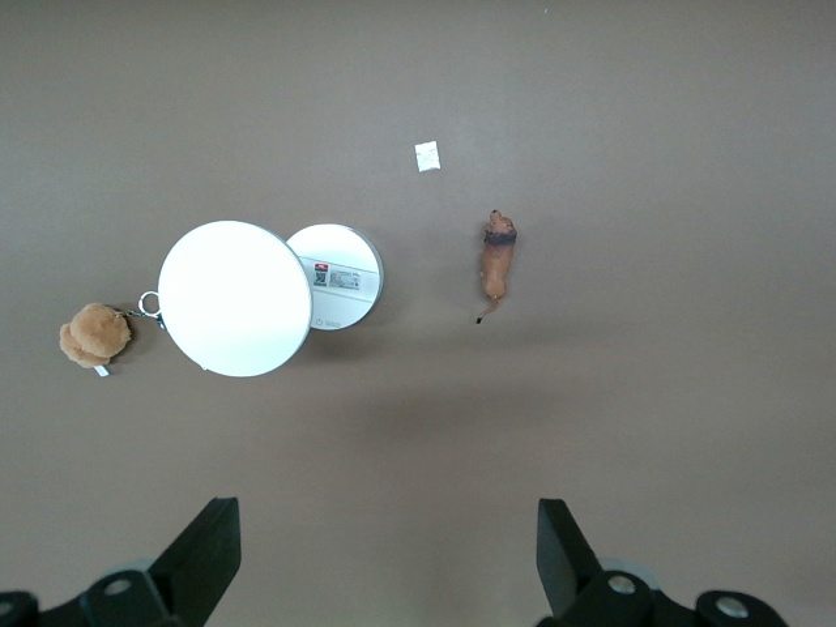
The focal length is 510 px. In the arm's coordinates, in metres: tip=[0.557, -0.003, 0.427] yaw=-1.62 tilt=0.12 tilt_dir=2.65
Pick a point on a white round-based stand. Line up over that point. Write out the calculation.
White round-based stand: at (341, 261)
Spot straight below the gripper: (432, 298)
Error right in the image ≈ -0.098 m
Error up in the image ≈ 0.047 m
Image right, in the arm's axes = (cos(yaw), sin(yaw)) = (cos(-1.62), sin(-1.62)) = (-0.049, -0.999)
Image up, in the arm's axes = (-sin(yaw), cos(yaw)) = (0.999, -0.049)
Move = error right * image right + error up * image up = -0.098 * (-0.049, -0.999) + 0.047 * (0.999, -0.049) = (0.052, 0.096) m
Goal = tip + move = (0.557, -0.003) + (0.052, 0.096) = (0.609, 0.093) m
Distance to move = sqrt(0.052^2 + 0.096^2) = 0.109 m
Lined up before the move (within 0.02 m)? 0.109 >= 0.02, so no
